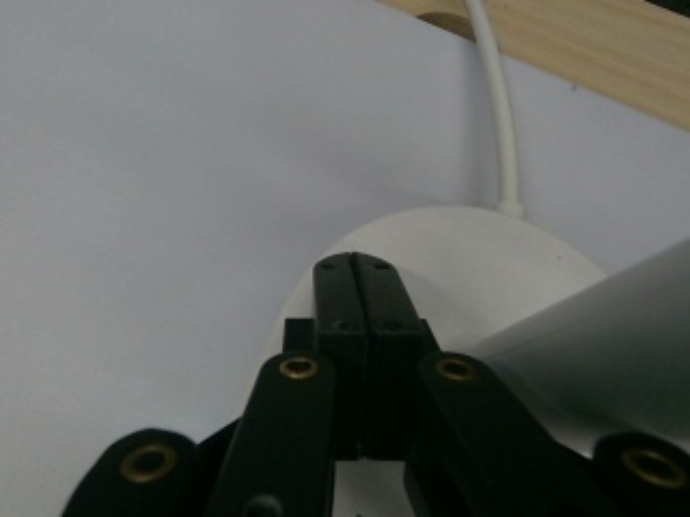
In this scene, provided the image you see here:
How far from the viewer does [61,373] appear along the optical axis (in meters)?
0.125

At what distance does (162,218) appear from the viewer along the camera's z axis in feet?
0.482

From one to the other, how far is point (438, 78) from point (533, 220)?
6.7 cm

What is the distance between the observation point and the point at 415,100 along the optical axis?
0.592ft

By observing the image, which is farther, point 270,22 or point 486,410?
point 270,22

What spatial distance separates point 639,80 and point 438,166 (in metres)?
0.117

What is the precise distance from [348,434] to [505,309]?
61mm

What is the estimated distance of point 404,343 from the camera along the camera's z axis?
7.7cm

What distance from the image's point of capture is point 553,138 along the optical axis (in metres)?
0.182

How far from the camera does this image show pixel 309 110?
17.1 cm

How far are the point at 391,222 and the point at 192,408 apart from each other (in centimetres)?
7.5

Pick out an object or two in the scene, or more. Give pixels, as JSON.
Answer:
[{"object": "white power cord", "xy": [501, 110]}]

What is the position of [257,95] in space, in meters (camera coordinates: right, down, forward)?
(-0.032, -0.060, 0.171)

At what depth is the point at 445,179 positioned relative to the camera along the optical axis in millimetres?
168

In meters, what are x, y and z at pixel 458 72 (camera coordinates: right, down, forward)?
(0.044, -0.074, 0.189)

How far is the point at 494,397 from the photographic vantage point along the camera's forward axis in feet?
0.217

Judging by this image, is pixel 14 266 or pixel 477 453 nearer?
pixel 477 453

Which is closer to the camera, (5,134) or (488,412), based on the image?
(488,412)
